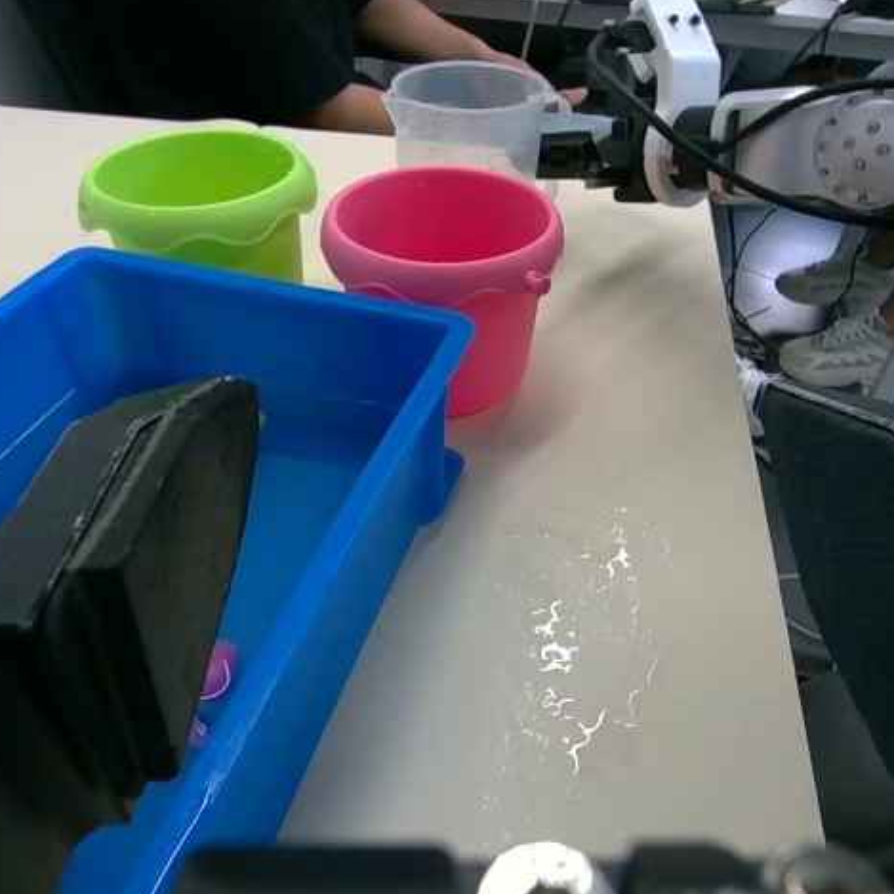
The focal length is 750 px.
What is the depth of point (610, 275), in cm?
47.1
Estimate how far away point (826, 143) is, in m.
0.37
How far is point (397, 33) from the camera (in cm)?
115.5
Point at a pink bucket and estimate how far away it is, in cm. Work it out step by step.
Position in the image: (466, 241)
Opposite edges: (389, 172), (529, 344)
Size in the image = sqrt((529 - 389)^2 + (344 - 172)^2) = 222 px
Real size ≈ 11.5 cm
Distance from the camera = focal length * real size / size in the image = 750 * 11.5 / 222 = 38.9 cm
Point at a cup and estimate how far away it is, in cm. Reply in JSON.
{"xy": [206, 180], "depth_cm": 42.3}
